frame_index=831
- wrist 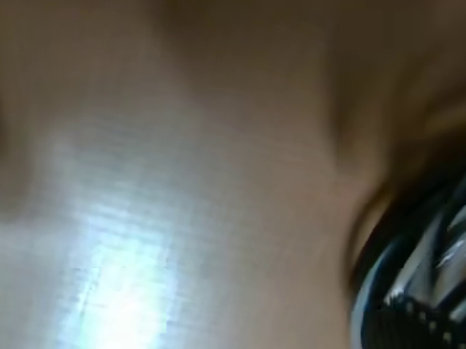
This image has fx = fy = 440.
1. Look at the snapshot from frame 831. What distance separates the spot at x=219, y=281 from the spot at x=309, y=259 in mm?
30
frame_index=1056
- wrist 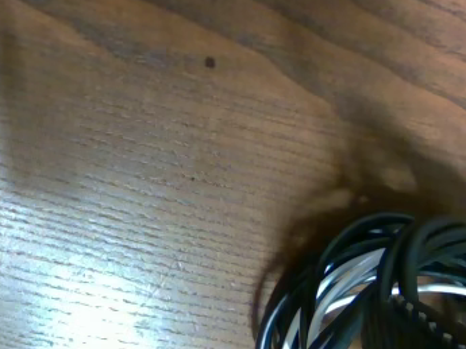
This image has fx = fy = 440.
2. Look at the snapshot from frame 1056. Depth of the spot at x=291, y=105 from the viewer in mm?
161
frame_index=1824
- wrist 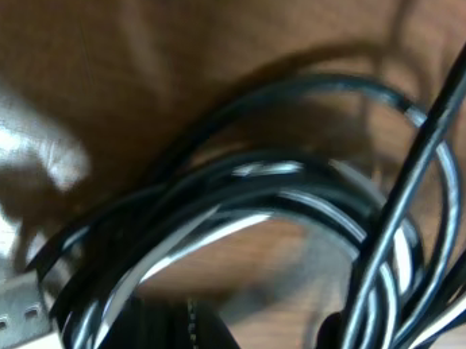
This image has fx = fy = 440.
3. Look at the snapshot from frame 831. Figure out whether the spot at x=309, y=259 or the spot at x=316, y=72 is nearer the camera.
spot at x=316, y=72
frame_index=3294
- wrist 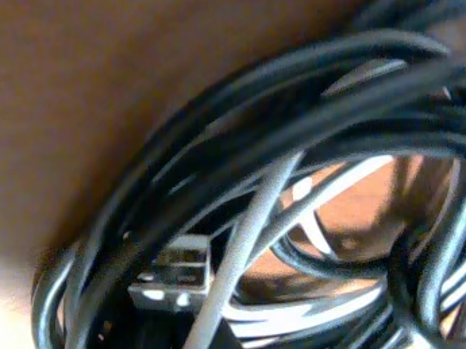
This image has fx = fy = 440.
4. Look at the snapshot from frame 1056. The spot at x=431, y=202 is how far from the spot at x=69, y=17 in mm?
155
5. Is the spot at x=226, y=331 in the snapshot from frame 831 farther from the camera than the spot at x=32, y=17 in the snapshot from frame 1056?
yes
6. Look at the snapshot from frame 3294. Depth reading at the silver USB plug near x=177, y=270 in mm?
79
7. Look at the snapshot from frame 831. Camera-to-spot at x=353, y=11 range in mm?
119
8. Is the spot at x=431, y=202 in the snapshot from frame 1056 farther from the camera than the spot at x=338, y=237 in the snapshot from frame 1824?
yes
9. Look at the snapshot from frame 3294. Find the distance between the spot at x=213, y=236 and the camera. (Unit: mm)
86
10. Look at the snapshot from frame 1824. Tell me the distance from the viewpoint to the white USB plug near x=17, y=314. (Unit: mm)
81
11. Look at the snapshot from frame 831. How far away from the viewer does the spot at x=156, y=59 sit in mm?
113
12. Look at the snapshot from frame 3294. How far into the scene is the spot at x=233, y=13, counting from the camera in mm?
62
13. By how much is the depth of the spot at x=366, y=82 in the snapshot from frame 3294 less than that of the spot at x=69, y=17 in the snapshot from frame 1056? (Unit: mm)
54
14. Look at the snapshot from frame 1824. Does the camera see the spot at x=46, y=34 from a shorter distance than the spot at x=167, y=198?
yes
